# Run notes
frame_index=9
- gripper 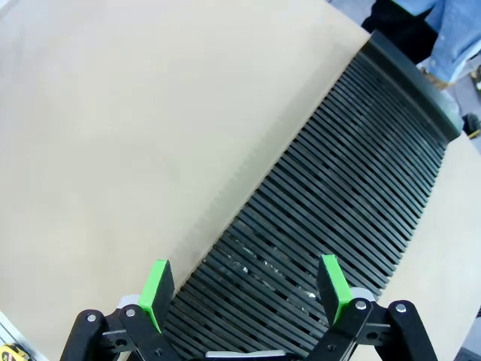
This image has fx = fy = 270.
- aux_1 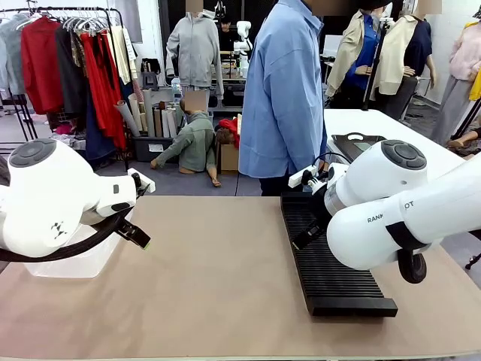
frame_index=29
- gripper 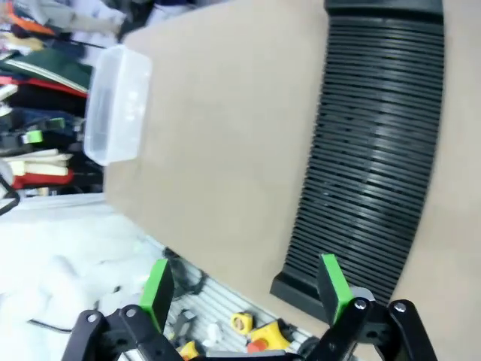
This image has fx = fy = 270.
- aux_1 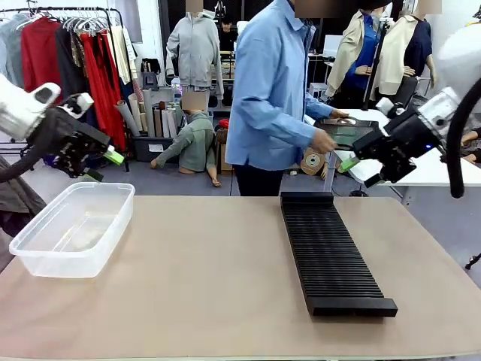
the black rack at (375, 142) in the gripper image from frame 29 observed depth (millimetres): 324
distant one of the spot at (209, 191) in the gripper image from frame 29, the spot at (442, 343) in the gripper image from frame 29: spot at (209, 191) in the gripper image from frame 29
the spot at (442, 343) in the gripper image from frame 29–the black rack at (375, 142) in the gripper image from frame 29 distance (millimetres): 312
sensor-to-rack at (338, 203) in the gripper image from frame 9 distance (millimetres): 253
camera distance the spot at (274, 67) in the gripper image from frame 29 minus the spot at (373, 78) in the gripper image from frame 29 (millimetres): 122
